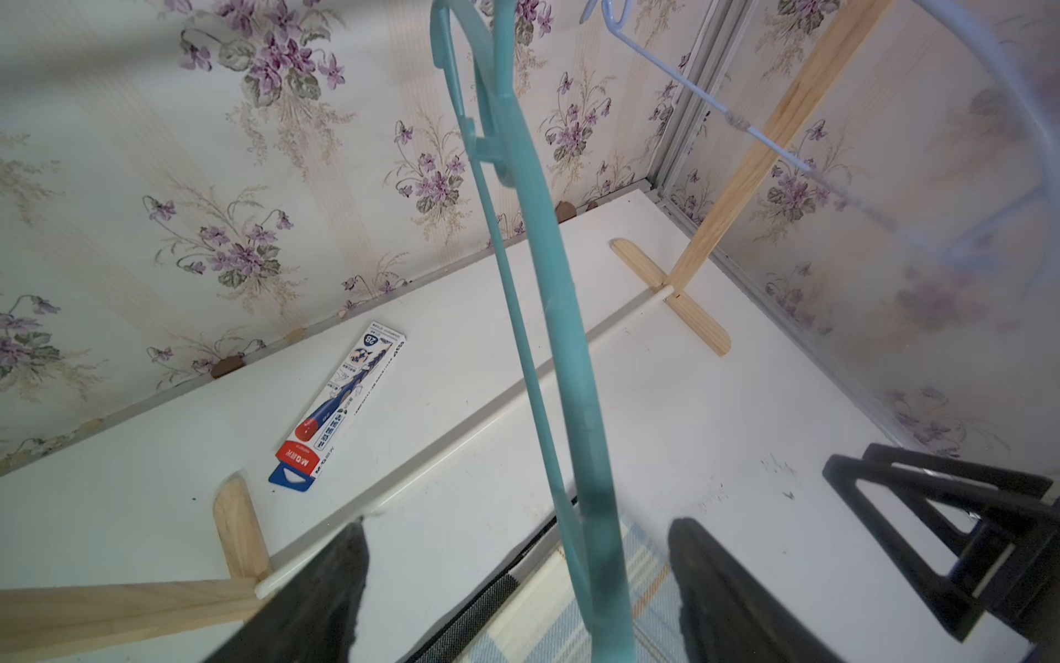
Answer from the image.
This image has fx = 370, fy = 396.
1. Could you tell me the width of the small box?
2.0 inches
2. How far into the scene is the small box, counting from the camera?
16.0 inches
